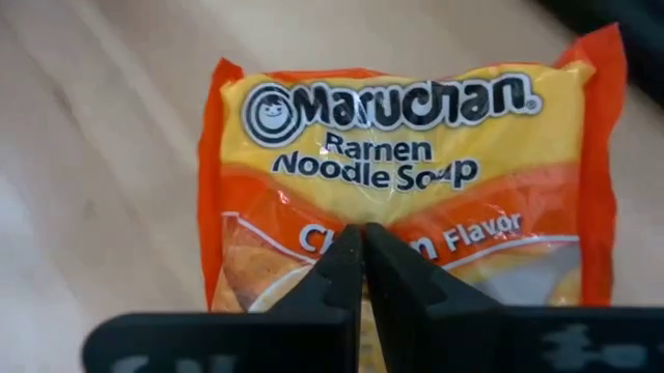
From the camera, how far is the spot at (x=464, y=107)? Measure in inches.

Somewhere near 4 inches.

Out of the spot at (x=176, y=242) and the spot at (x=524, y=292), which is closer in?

the spot at (x=524, y=292)

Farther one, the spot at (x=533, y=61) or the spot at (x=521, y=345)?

The farther one is the spot at (x=533, y=61).

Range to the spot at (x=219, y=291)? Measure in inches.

About 4 inches.

